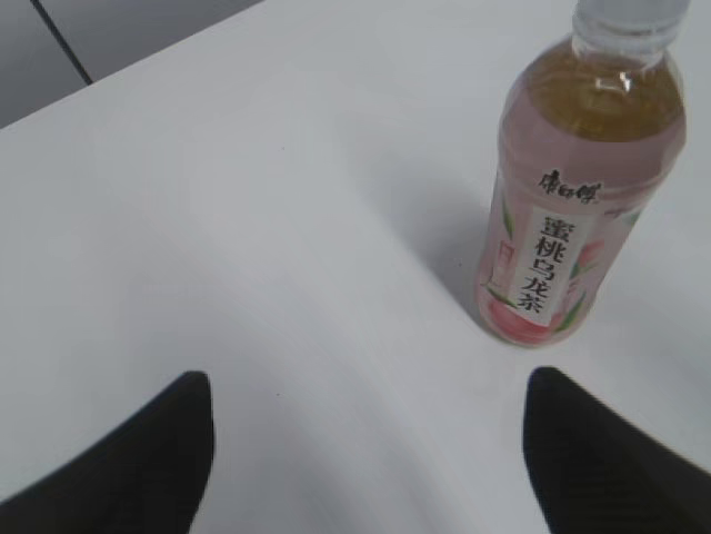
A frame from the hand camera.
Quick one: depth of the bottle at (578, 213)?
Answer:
about 7.8 inches
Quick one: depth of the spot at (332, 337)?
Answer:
about 13.0 inches
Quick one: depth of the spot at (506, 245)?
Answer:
about 9.6 inches
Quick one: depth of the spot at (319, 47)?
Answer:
about 18.7 inches
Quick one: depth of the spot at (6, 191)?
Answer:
about 16.8 inches
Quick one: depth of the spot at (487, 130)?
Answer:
about 15.8 inches
